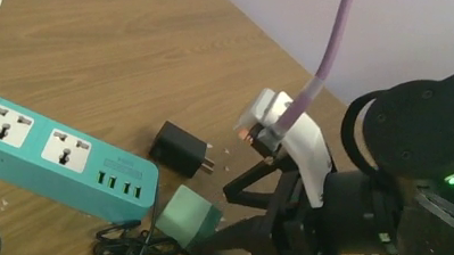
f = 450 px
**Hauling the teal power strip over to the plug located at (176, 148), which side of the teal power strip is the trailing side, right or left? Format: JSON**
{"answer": "left"}

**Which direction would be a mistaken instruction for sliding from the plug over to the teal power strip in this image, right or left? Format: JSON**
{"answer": "right"}

